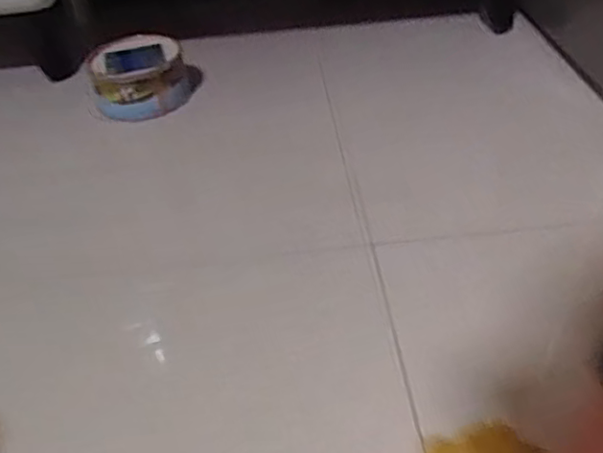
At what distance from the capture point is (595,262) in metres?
0.568

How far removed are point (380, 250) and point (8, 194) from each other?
653 mm

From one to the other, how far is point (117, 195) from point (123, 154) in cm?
8.8

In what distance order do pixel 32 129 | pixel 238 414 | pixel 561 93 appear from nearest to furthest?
1. pixel 238 414
2. pixel 32 129
3. pixel 561 93

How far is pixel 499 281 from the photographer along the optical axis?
1.901 feet

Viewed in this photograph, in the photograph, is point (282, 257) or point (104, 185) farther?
point (104, 185)

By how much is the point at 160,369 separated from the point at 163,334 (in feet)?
0.123

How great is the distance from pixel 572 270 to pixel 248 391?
1.049 ft

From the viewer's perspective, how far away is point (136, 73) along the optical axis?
0.827m

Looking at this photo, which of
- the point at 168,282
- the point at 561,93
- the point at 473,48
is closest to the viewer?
the point at 168,282

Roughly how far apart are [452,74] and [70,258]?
78.6 centimetres

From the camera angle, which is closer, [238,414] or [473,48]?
[238,414]

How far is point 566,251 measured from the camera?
592mm

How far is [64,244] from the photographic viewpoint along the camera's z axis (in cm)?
103.9

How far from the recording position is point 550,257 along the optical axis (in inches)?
23.13

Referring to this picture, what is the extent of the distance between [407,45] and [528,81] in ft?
0.896

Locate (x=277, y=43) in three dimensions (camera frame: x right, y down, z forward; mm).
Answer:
(-44, -333, 1106)

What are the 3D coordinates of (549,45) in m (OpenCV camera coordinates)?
(0.478, -0.348, 1.170)

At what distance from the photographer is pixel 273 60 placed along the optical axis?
1.125 meters

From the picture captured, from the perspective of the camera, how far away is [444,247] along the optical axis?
0.617 m

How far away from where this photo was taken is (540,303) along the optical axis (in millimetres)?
539

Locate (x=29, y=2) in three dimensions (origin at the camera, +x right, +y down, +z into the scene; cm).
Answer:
(-40.4, -33.2, 89.9)
